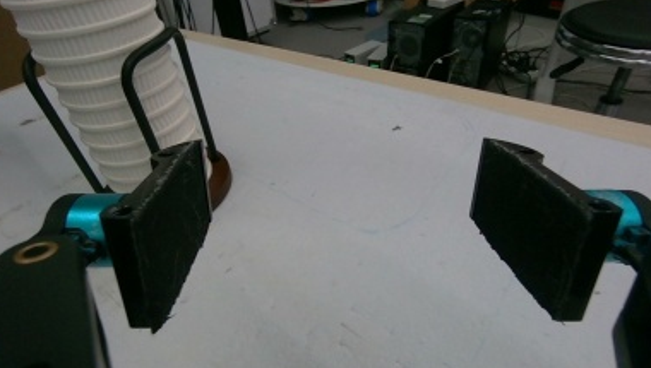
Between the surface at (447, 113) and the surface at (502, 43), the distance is 1.61m.
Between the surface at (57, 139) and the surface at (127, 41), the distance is 0.27m.
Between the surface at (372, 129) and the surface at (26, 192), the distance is 0.32m.
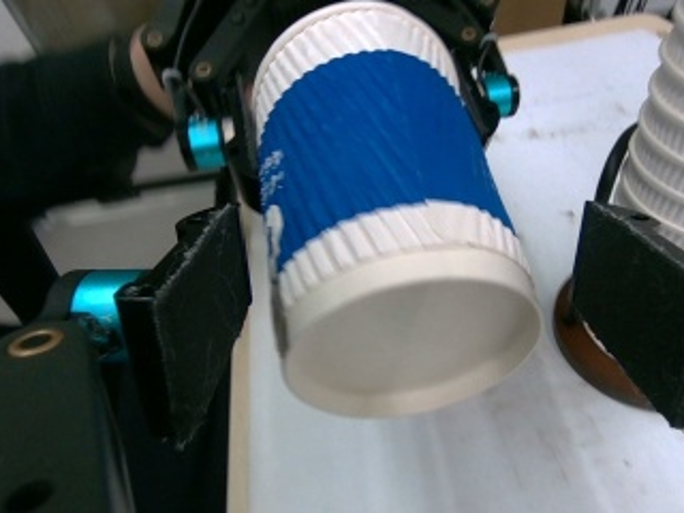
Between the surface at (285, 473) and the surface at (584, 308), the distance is 0.21m.
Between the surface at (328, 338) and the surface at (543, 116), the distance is 0.45m.
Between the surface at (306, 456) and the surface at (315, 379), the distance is 0.18m.
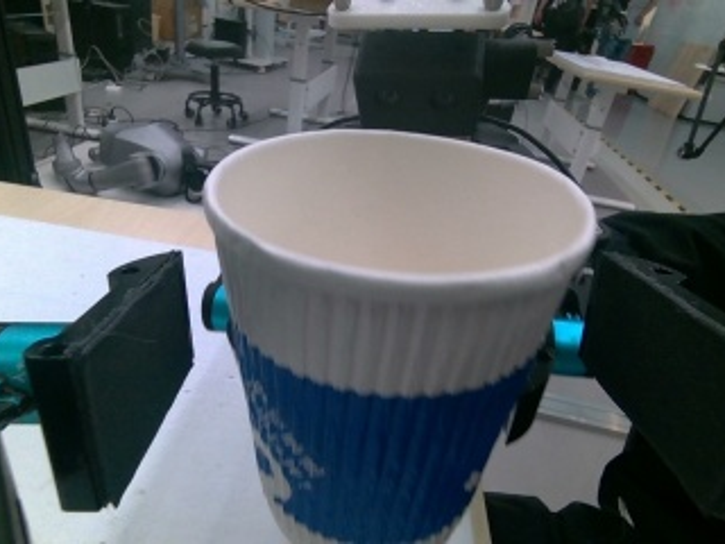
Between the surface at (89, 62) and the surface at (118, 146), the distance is 1.96m.
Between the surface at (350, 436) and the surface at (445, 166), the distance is 0.06m.
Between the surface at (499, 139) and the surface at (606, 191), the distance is 3.00m.
